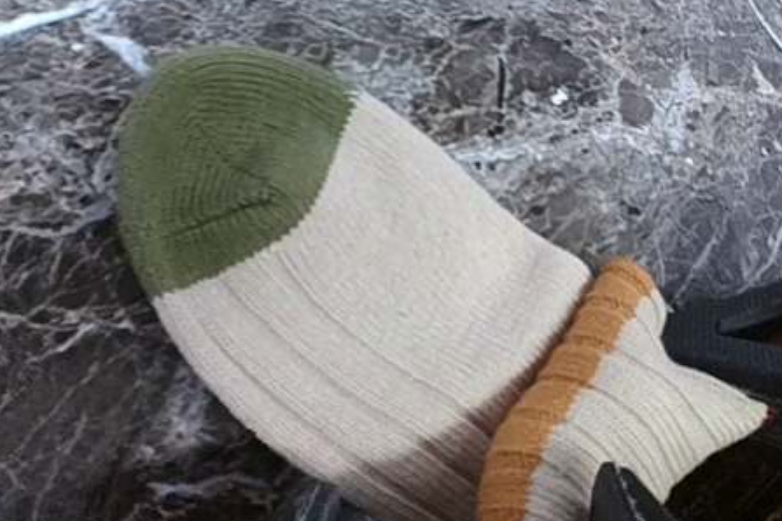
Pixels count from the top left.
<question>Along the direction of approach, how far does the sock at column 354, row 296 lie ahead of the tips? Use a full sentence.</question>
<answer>To be level with the sock at column 354, row 296, the gripper must still advance 34 mm.</answer>
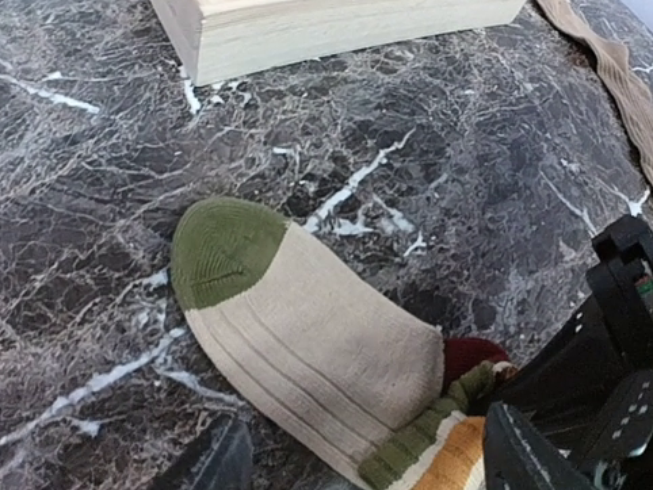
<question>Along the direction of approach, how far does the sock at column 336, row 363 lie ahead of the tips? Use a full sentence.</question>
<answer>To be level with the sock at column 336, row 363, the gripper must still advance 78 mm.</answer>
